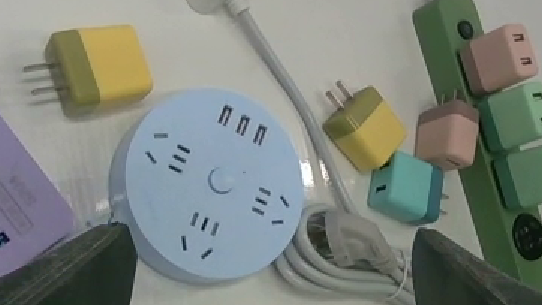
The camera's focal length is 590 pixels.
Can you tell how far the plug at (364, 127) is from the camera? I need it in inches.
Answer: ~15.3in
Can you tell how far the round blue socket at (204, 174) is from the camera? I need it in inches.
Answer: ~12.5in
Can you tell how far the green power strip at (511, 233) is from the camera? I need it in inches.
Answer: ~17.2in
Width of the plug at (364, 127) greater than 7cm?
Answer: no
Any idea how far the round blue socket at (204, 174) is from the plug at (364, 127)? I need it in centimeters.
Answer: ~12.2cm
